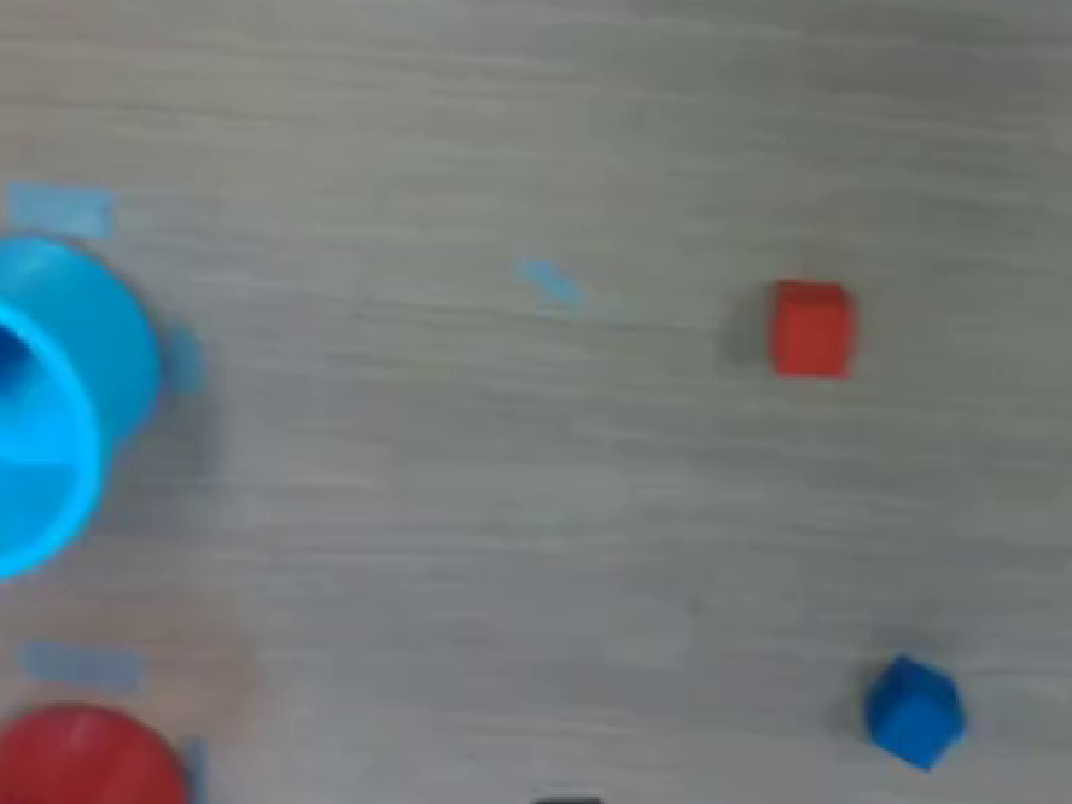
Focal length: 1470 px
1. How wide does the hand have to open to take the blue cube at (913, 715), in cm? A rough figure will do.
4 cm
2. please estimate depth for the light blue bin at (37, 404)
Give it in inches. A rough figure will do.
20 in
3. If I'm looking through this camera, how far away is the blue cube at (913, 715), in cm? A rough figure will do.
53 cm
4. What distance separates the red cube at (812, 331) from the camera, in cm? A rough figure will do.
48 cm
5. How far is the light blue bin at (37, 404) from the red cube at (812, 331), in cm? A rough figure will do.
26 cm
